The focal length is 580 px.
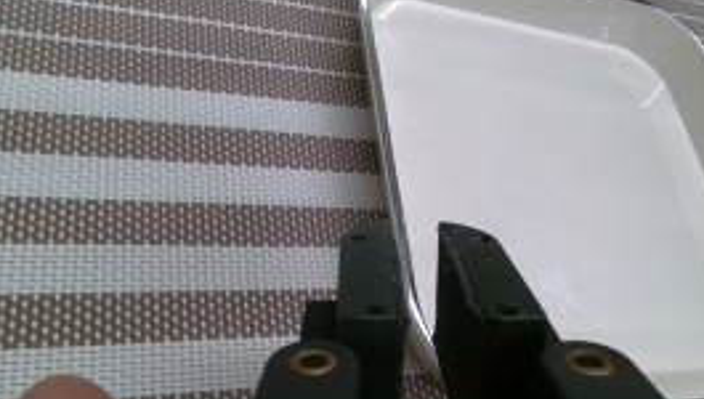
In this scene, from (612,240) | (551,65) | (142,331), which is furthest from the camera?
(551,65)

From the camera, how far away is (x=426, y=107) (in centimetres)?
18.6

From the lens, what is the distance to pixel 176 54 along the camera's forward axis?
16.1 cm

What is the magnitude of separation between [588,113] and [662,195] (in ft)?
0.132

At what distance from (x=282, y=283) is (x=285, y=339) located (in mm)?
14

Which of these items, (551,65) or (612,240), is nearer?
(612,240)

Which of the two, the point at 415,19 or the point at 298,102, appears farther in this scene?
the point at 415,19

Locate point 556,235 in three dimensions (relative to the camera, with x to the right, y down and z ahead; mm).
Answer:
(64, 11, 180)

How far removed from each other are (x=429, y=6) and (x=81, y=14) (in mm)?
114

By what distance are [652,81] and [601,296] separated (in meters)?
0.110

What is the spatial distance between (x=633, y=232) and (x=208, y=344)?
0.144 metres

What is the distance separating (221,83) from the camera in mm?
162

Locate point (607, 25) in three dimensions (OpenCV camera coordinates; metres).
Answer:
(0.103, -0.070, 0.234)

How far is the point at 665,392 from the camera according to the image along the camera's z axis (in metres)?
0.159

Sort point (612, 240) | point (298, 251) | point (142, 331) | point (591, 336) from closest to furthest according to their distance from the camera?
point (142, 331), point (298, 251), point (591, 336), point (612, 240)

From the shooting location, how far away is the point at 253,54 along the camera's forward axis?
0.561 feet

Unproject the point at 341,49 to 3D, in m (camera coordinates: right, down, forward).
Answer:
(-0.003, -0.047, 0.184)

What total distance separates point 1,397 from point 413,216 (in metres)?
0.106

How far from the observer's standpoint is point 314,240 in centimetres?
14.9

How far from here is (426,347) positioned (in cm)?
13.0

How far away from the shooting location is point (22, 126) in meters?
0.136

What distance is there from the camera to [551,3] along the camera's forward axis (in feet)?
0.730

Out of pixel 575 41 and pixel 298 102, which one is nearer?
pixel 298 102
